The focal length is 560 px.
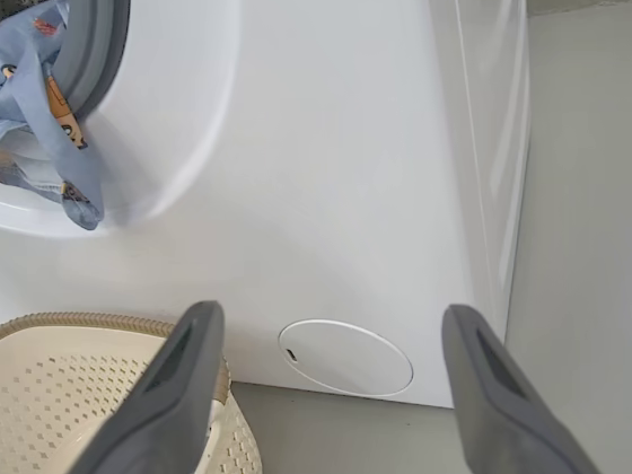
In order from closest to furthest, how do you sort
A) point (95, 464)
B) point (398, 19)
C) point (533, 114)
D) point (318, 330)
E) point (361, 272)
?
point (95, 464) → point (398, 19) → point (361, 272) → point (318, 330) → point (533, 114)

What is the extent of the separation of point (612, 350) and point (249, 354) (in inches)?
12.17

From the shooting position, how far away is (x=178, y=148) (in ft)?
1.113

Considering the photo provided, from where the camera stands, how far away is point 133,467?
0.069 m

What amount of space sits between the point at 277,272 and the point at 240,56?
163 millimetres

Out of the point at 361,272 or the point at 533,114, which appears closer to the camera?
the point at 361,272

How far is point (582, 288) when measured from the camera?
0.519 m

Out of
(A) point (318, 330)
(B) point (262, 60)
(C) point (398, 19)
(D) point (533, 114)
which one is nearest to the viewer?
(C) point (398, 19)

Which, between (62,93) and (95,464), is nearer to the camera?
(95,464)

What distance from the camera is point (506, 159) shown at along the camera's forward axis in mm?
460

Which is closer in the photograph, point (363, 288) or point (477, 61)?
point (477, 61)

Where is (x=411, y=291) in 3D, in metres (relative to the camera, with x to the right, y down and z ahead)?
(0.061, 0.034, 0.355)

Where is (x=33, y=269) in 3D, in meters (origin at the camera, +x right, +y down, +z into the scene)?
(-0.252, 0.028, 0.492)

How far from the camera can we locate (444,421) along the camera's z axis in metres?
0.466

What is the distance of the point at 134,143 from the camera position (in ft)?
1.178

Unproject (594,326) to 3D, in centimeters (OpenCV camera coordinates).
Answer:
(24.5, 7.8, 48.7)

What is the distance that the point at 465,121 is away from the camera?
29.2 centimetres

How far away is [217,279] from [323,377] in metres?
0.138

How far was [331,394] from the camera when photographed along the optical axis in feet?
1.712

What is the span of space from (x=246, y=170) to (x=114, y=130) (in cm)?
10.3

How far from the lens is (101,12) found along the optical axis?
292 millimetres

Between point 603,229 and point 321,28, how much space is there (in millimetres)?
438

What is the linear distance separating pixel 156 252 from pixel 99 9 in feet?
0.590
